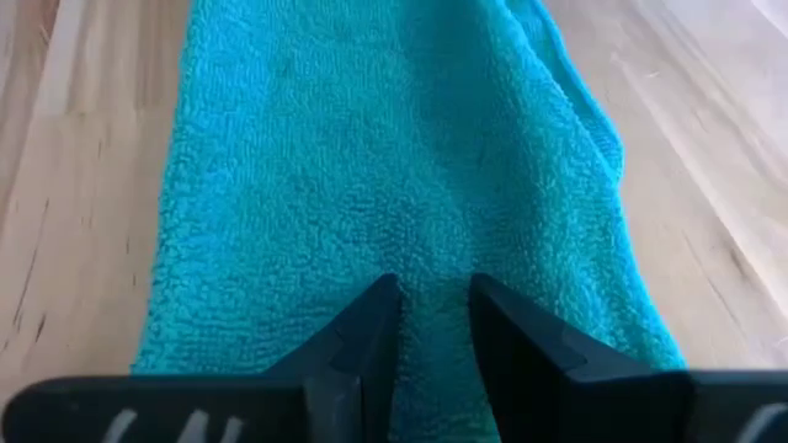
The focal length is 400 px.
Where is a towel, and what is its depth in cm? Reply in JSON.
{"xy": [394, 185], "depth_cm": 12.5}
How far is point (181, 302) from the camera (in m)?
0.103
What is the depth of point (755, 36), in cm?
18.6
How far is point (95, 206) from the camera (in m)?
0.117
